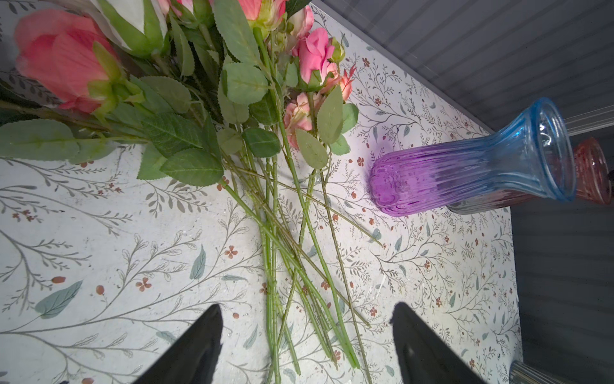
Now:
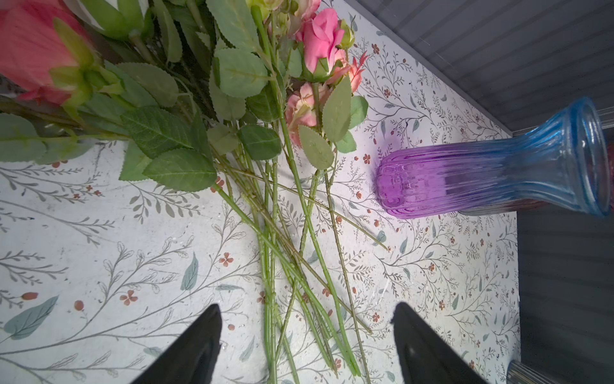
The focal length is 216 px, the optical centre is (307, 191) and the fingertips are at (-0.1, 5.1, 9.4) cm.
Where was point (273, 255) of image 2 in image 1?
[274, 248]
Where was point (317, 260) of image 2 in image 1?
[316, 254]
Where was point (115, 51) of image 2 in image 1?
[139, 67]
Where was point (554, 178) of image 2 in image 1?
[522, 168]
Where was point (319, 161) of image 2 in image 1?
[315, 161]
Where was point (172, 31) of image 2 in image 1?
[187, 49]
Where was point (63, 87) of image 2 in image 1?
[96, 97]
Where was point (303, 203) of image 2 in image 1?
[302, 200]
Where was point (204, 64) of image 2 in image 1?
[213, 77]
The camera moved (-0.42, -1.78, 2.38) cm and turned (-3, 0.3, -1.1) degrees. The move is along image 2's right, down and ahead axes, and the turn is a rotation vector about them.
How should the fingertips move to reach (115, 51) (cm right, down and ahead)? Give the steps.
Same point in image 1: (139, 67)
Lens distortion: small
Corrected for the turn = (139, 67) rotated by (3, -0.3, 1.1) degrees = (134, 48)
Shift in x = 134 − 115 = 19 px
Pixels from centre = 134 − 307 = -173 px
Depth = (focal length × move right − pixels from centre × move ahead) ÷ shift = (216 × (-0.42) − (-173) × 2.38) ÷ 19 = (-90.72 − (-411.74)) ÷ 19 = 321.02 ÷ 19 = 16.9 cm
Right of the camera ≈ -15.1 cm
Down from the camera ≈ -10.3 cm
Offset = (right, down, depth) − fingertips = (-15.1, -10.3, 16.9) − (-0.1, 5.1, 9.4) = (-15.0, -15.4, 7.5) cm
Would closing now pinch that exact spot? no
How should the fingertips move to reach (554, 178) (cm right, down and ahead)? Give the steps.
Same point in image 1: (522, 168)
Lens distortion: small
Corrected for the turn = (522, 168) rotated by (3, -0.3, 1.1) degrees = (522, 161)
Shift in x = 522 − 554 = -32 px
Pixels from centre = 522 − 307 = 215 px
Depth = (focal length × move right − pixels from centre × move ahead) ÷ shift = (216 × (-0.42) − 215 × 2.38) ÷ (-32) = (-90.72 − 511.7) ÷ (-32) = -602.42 ÷ (-32) = 18.8 cm
Right of the camera = (x − centre x) × depth ÷ focal length = (554 − 307) × 18.8 ÷ 216 = 21.5 cm
Down from the camera = (y − centre y) × depth ÷ focal length = (178 − 191) × 18.8 ÷ 216 = -1.1 cm
Offset = (right, down, depth) − fingertips = (21.5, -1.1, 18.8) − (-0.1, 5.1, 9.4) = (21.6, -6.2, 9.4) cm
Would closing now pinch that exact spot? no
